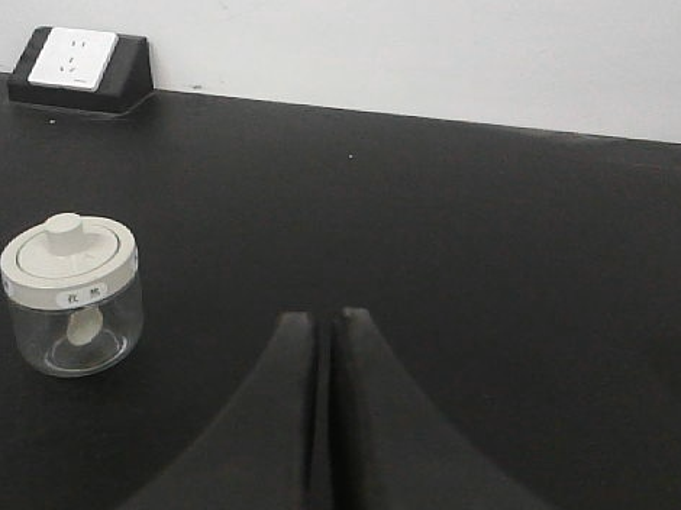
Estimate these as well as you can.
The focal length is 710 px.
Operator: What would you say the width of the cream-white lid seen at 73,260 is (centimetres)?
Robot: 8.1 centimeters
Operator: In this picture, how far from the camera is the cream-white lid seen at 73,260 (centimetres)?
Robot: 43.8 centimeters
